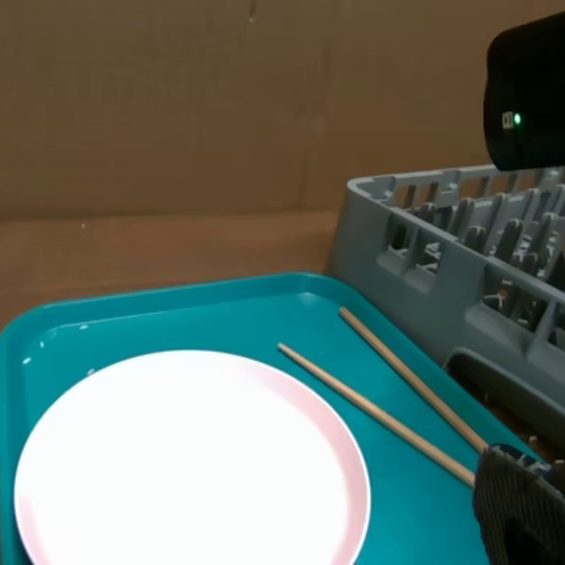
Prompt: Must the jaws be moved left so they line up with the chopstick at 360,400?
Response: No.

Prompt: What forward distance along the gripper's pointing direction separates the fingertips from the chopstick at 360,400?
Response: Approx. 21.2 centimeters.

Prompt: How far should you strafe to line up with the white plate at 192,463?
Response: 2.4 centimeters to the left.

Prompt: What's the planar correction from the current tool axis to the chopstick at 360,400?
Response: 8.8 centimeters to the right, 15.6 centimeters down.

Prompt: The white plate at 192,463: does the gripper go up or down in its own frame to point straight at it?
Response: Down.

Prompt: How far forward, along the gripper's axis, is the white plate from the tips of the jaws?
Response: Approx. 15.1 centimeters.

